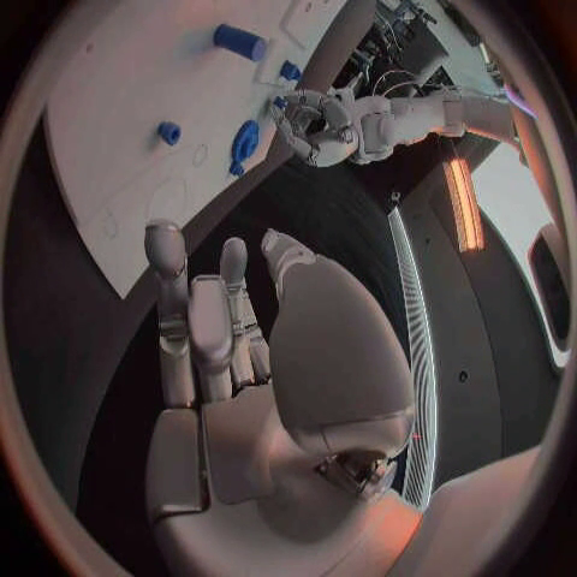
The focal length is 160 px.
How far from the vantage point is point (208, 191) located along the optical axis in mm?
220

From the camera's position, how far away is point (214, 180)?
0.218 m

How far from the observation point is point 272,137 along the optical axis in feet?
1.058

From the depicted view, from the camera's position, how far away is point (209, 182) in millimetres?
207

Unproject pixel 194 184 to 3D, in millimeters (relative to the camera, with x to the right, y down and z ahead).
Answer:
(-116, -107, 174)

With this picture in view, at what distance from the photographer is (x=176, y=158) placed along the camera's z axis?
0.118 m

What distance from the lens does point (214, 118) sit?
0.425 ft

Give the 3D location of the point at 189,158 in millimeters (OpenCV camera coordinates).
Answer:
(-102, -113, 136)

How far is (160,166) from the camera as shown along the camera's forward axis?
4.17 inches

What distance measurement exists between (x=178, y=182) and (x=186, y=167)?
0.052 ft

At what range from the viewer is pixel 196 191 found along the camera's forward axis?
7.46 inches

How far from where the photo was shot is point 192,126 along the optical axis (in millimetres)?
111

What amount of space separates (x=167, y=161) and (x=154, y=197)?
3.2 centimetres

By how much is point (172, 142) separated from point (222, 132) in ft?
0.359

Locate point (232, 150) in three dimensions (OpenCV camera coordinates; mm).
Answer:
(-79, -169, 207)
